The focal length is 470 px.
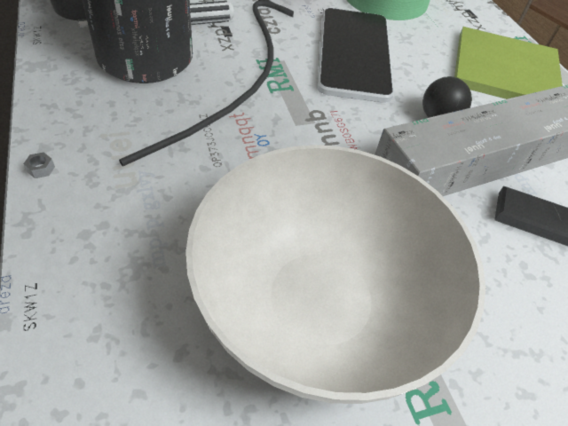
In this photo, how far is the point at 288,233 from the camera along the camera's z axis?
1.021 feet

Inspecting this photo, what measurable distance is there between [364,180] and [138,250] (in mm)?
152

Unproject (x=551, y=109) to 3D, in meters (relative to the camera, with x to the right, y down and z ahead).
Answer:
(0.213, -0.082, 0.376)

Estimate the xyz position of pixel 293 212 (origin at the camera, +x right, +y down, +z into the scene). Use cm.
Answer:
(0.6, 0.0, 31.2)

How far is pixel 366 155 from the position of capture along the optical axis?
29.5 centimetres

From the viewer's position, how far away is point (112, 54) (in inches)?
15.09

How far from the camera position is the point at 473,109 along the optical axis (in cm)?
36.6

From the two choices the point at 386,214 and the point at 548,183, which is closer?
the point at 386,214

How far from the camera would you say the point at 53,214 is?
31.4 centimetres

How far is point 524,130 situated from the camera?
1.166 ft

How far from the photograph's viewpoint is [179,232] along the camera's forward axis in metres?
0.314

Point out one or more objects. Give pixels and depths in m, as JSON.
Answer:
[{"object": "tile", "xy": [505, 65], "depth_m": 0.465}, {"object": "nut", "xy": [38, 161], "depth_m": 0.337}]

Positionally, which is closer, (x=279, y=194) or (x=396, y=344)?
(x=396, y=344)

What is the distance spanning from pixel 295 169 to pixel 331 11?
274mm

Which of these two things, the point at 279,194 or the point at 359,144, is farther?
the point at 359,144

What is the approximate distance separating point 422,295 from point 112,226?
202mm

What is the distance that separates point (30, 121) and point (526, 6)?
4.868ft

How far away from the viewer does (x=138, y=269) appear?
29.4cm
